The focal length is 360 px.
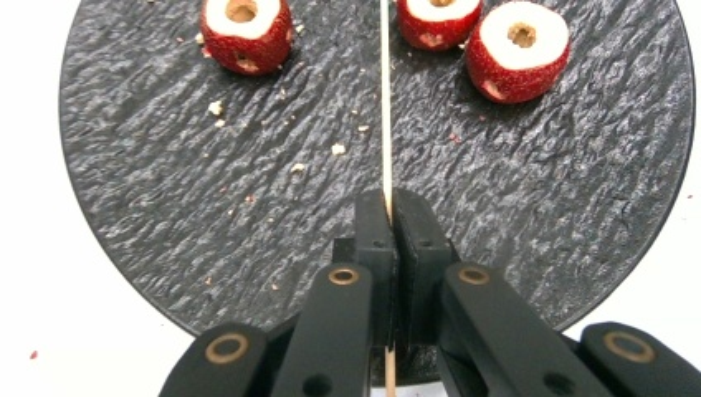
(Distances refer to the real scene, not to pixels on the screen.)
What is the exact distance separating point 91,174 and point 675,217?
19.6 cm

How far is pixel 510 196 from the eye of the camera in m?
0.12

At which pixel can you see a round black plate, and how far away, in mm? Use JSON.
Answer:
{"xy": [167, 189], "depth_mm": 116}

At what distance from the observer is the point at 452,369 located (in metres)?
0.07

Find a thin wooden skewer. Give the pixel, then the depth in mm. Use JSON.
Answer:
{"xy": [384, 100], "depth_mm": 128}

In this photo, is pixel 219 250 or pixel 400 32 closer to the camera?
pixel 219 250

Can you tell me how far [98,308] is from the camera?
124 mm

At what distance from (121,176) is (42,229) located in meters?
0.05

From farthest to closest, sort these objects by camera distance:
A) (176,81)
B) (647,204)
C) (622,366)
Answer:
(176,81)
(647,204)
(622,366)

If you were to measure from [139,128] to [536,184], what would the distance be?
133 millimetres

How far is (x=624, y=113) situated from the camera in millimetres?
116

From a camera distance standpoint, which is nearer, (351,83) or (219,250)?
(219,250)

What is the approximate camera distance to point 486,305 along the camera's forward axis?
0.203 ft

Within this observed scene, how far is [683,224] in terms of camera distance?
0.12m

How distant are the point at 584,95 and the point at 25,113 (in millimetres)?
212

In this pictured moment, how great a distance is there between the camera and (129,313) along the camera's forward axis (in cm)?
12.3

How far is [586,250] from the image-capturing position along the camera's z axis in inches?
4.10

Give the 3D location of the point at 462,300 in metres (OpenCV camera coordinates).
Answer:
(0.020, 0.018, 0.063)

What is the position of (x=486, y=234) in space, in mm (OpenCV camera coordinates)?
(43, 11, 112)
